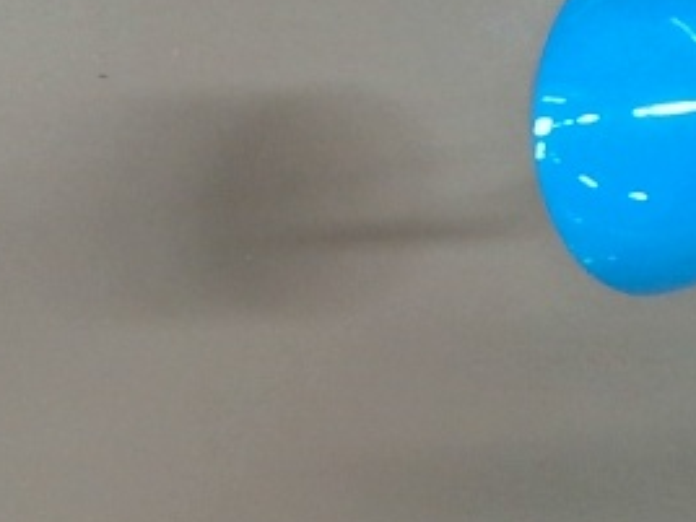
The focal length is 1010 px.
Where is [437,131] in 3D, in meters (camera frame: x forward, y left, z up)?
(0.575, -0.047, 0.071)

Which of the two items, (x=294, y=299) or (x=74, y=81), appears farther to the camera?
(x=294, y=299)

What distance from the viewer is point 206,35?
1.789 feet

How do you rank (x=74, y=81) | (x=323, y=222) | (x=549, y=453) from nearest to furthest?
(x=74, y=81)
(x=323, y=222)
(x=549, y=453)

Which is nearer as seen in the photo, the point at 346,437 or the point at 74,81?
the point at 74,81

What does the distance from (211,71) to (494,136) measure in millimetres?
161

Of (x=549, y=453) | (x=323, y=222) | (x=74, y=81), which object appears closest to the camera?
(x=74, y=81)

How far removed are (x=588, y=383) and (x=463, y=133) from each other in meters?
0.164

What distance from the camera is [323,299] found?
0.578 metres

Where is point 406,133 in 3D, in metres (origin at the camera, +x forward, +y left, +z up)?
(0.572, -0.030, 0.070)

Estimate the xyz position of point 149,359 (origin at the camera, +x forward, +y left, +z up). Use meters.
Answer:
(0.565, 0.114, -0.057)

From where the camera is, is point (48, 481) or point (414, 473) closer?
point (48, 481)

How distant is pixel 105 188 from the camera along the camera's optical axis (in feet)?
1.796

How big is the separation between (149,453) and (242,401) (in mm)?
63

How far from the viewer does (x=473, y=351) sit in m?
0.597

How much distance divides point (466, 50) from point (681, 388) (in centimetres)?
23.4

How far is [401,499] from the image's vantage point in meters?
0.603

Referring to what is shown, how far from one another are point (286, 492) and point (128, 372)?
0.118 m

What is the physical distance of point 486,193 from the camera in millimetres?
585

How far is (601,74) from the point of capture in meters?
0.326

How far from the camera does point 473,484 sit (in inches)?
23.96

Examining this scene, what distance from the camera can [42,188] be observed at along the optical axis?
541 millimetres

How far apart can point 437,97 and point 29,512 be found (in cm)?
33.4
